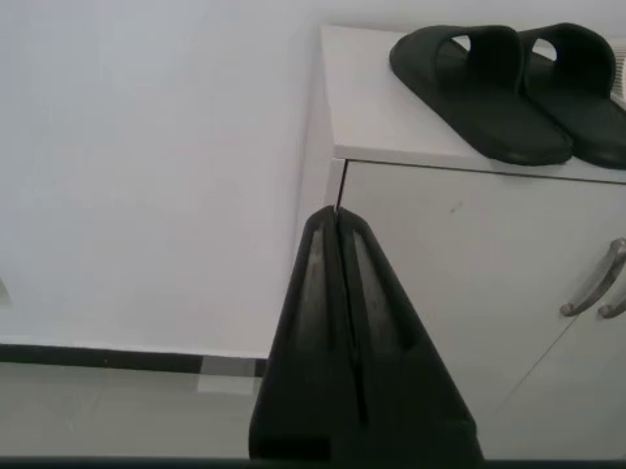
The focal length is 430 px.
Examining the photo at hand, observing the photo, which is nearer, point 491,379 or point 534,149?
point 534,149

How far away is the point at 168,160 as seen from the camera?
0.541 m

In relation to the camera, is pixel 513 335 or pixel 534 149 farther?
pixel 513 335

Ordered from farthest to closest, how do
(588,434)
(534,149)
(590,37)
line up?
(588,434), (590,37), (534,149)

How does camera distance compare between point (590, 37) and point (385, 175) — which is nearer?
point (385, 175)

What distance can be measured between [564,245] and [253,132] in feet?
1.158

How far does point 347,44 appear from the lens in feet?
1.285

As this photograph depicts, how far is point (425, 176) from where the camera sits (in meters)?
0.262

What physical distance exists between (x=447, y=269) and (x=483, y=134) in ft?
0.345

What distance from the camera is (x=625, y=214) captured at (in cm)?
29.4

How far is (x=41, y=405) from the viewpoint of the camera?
754 mm

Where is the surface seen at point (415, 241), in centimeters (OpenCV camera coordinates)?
(7.0, 0.5, 29.7)

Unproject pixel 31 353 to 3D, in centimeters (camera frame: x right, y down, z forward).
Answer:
(-52.8, 22.4, 77.7)

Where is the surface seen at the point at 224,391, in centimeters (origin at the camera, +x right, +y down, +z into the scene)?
(-17.3, 30.5, 82.2)

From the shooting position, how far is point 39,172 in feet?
1.792

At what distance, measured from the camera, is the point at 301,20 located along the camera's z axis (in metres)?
0.450

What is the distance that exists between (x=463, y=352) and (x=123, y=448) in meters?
0.632

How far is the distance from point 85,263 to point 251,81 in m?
0.394

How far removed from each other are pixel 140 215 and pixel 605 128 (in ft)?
1.758

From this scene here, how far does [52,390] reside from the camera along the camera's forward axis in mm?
774

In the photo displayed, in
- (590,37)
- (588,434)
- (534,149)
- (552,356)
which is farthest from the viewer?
(588,434)

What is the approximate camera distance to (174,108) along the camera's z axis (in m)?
0.500

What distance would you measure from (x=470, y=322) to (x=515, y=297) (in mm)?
42
